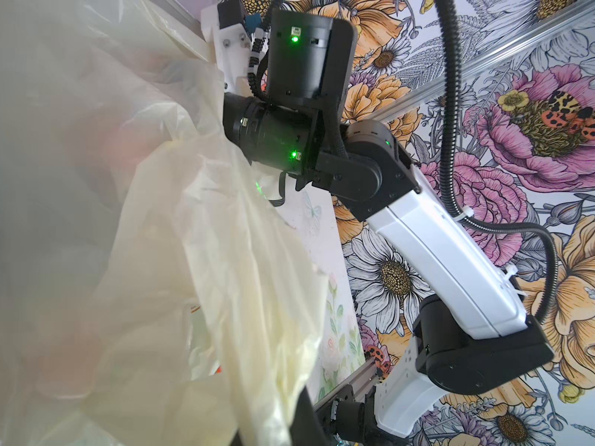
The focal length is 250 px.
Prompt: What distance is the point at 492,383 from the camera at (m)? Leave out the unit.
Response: 0.298

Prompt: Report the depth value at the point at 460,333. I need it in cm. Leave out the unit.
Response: 30.7

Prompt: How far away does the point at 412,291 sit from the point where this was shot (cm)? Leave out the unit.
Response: 80.1

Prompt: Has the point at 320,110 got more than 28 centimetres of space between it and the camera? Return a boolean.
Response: False

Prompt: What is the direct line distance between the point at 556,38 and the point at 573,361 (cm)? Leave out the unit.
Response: 75.3

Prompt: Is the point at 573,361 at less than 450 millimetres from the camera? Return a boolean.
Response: False

